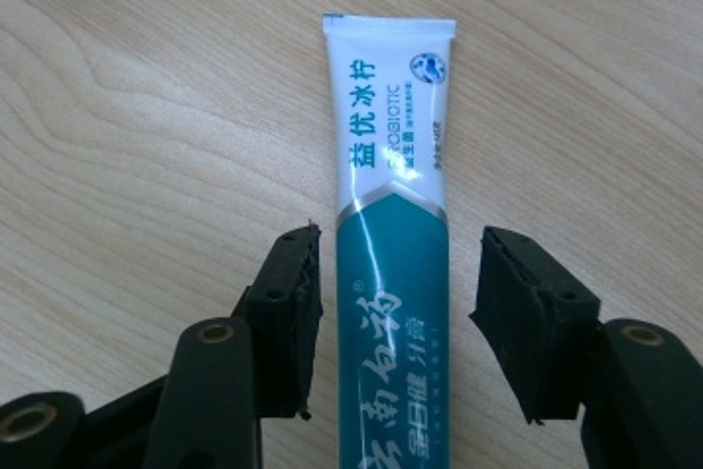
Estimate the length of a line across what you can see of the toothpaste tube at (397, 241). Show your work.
Physical span ≈ 3.3 cm
Edges: (337, 241), (447, 241)
Apparent span = 447 - 337 = 110 px
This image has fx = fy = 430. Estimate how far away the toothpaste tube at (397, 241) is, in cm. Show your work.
Distance = focal length · physical span / apparent span = 430 · 3.3 / 110 = 12.9 cm
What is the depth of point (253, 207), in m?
0.149
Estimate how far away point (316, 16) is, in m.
0.158
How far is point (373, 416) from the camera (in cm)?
11.5
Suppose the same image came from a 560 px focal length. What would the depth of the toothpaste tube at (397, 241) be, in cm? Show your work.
Distance = focal length · physical span / apparent span = 560 · 3.3 / 110 = 16.8 cm
